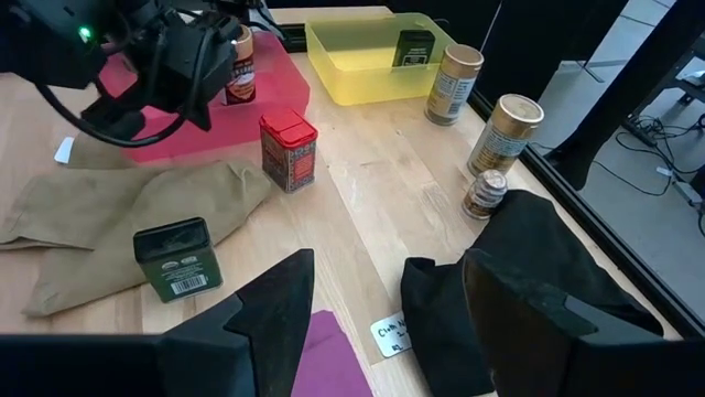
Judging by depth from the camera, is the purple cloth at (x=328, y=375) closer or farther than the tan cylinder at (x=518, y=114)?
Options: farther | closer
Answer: closer
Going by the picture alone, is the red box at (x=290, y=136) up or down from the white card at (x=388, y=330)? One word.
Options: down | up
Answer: up
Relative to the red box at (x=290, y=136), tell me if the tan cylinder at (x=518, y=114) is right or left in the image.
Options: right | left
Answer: right
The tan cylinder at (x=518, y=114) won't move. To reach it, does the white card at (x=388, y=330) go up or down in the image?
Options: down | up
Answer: up
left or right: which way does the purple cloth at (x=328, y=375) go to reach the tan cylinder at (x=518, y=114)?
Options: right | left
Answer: right
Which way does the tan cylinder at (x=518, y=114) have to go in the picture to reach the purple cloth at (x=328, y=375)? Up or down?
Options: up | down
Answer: down
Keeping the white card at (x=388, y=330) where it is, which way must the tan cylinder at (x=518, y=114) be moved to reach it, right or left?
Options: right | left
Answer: left
